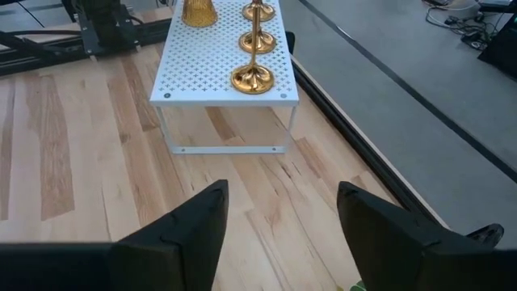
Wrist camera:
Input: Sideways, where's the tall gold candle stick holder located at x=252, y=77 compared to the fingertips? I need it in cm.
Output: From here, 2.1 centimetres to the left.
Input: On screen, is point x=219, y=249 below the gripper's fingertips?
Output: Yes.
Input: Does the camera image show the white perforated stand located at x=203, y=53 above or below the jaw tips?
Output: The white perforated stand located at x=203, y=53 appears above the jaw tips in the camera image.
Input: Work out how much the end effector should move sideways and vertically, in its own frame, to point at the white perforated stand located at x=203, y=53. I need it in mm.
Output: Move 105 millimetres to the left and 48 millimetres up.
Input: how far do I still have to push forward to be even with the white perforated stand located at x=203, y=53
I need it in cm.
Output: 38.0 centimetres.
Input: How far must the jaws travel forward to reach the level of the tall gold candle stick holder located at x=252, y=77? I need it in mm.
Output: Approximately 312 millimetres.
